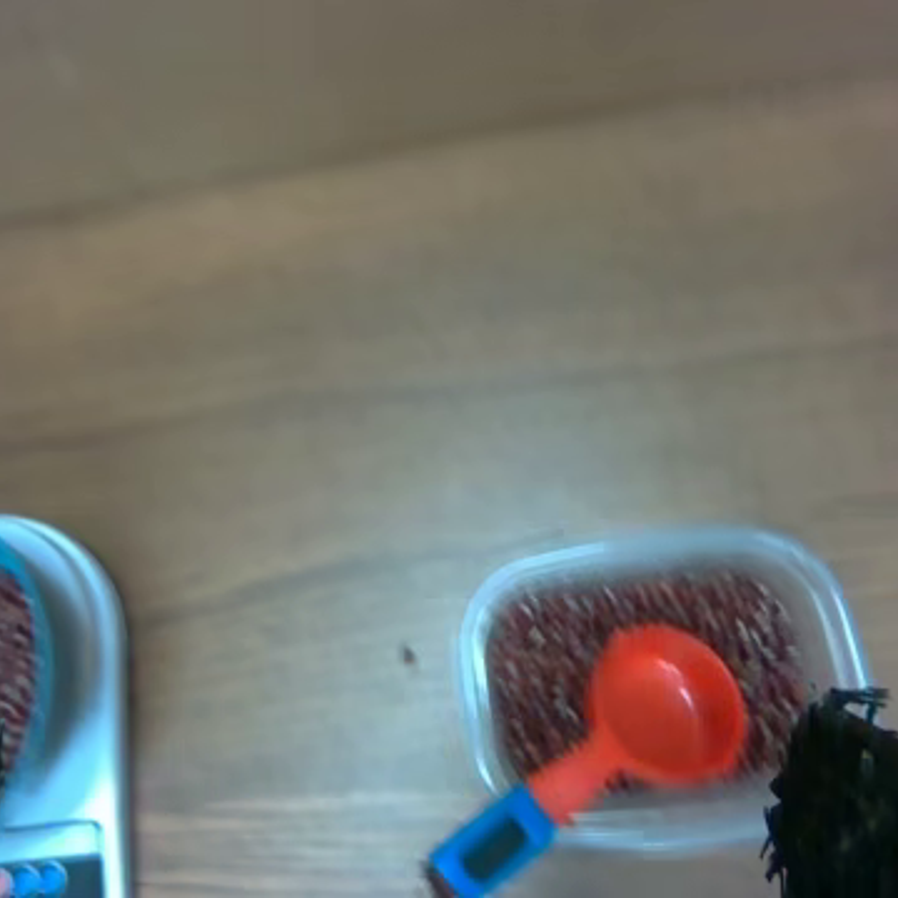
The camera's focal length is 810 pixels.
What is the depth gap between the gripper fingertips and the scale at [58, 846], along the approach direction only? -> Approximately 203 millimetres
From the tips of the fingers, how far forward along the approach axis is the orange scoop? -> Approximately 190 millimetres
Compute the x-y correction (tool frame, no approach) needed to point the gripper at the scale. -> Left 167 millimetres / down 270 millimetres
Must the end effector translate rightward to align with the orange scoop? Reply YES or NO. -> YES
